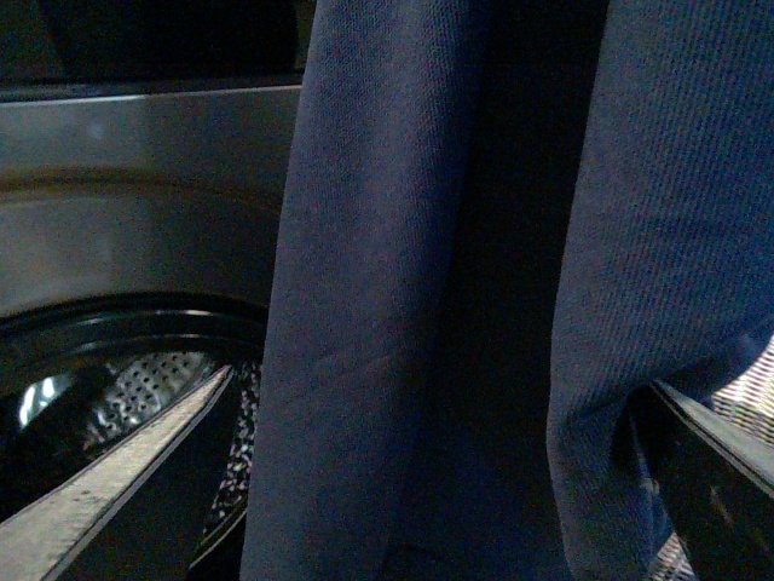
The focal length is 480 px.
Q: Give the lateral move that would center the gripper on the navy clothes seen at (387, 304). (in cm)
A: left by 1.0 cm
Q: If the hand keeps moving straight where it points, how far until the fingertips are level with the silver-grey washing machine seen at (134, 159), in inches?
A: 6.2 in
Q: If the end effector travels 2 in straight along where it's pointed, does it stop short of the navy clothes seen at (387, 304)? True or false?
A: false
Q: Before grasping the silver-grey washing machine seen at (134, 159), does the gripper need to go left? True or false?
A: true
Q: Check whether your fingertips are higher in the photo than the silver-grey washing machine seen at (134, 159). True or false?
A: false
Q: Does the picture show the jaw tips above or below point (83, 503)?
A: above
